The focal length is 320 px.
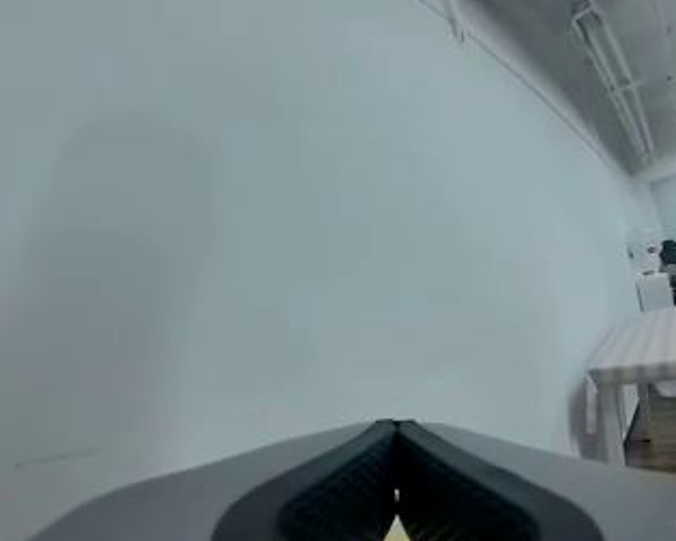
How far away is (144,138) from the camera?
0.407 meters

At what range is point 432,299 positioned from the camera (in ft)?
2.116

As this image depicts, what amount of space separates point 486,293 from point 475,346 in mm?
153

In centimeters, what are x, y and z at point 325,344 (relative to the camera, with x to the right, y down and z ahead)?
(-2.1, 11.3, 49.4)

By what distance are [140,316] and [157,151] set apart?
0.725 feet

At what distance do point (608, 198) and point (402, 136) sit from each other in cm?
269.3

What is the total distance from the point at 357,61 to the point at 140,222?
595 mm

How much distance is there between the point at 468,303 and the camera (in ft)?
2.343

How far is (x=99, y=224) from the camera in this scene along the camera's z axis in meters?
0.361

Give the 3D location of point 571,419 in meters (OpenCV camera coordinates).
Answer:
(0.823, 0.555, 0.926)

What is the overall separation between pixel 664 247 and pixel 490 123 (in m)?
5.967

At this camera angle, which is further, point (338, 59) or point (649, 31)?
point (649, 31)

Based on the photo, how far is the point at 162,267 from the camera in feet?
1.294

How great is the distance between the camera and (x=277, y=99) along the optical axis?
54.1cm

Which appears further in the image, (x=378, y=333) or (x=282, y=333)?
(x=378, y=333)

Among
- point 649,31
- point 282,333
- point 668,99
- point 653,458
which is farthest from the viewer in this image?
point 668,99

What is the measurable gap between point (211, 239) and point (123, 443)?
10.73 inches

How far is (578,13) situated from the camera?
155.6 cm

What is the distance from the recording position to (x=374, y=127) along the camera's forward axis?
66.2cm

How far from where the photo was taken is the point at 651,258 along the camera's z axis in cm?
210.6

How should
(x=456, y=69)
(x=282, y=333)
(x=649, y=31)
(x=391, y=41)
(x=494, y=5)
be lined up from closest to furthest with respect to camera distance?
(x=282, y=333) → (x=391, y=41) → (x=456, y=69) → (x=494, y=5) → (x=649, y=31)

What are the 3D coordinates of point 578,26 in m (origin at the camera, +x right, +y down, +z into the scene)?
(1.719, -1.845, 1.642)

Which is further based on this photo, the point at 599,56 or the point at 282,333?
the point at 599,56
